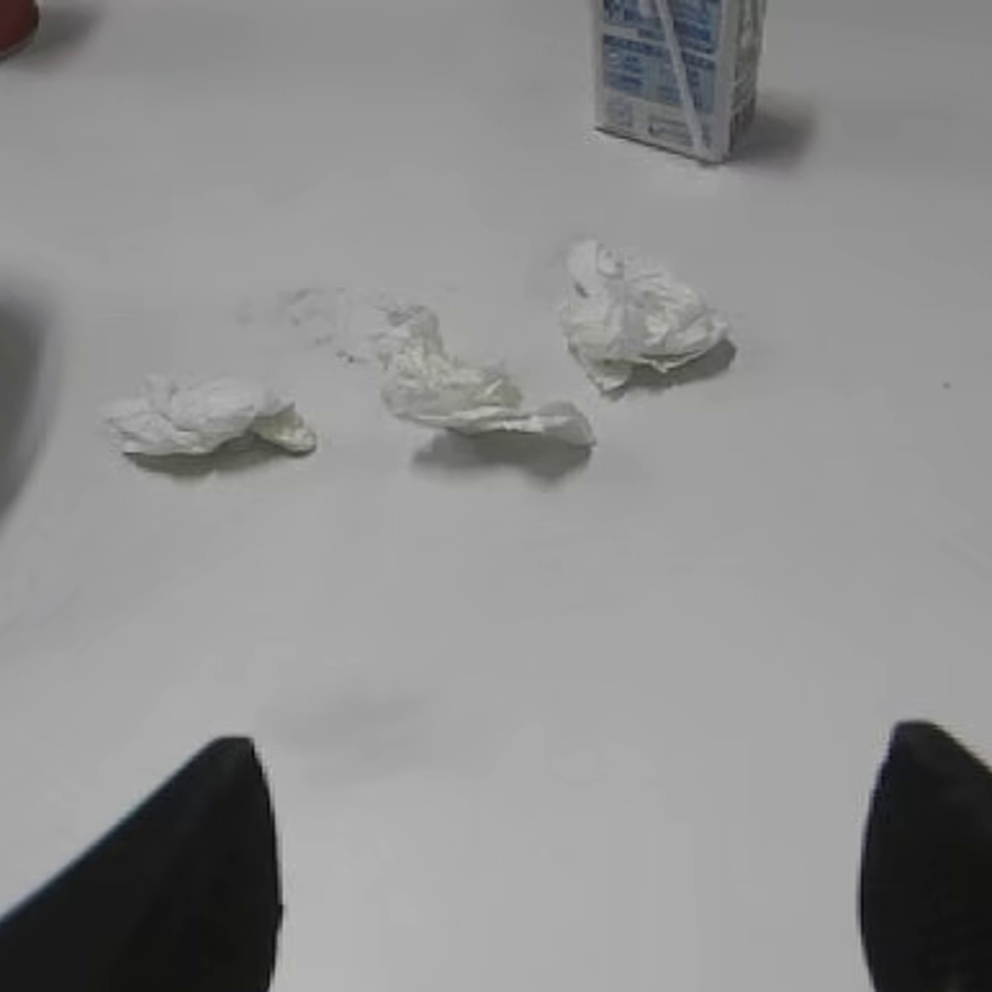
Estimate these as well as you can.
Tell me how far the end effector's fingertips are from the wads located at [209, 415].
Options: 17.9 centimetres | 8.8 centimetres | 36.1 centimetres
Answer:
36.1 centimetres
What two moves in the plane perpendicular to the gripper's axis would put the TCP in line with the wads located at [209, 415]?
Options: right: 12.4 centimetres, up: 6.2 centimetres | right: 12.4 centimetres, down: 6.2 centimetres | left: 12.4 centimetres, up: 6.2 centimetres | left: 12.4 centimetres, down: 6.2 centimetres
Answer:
left: 12.4 centimetres, down: 6.2 centimetres
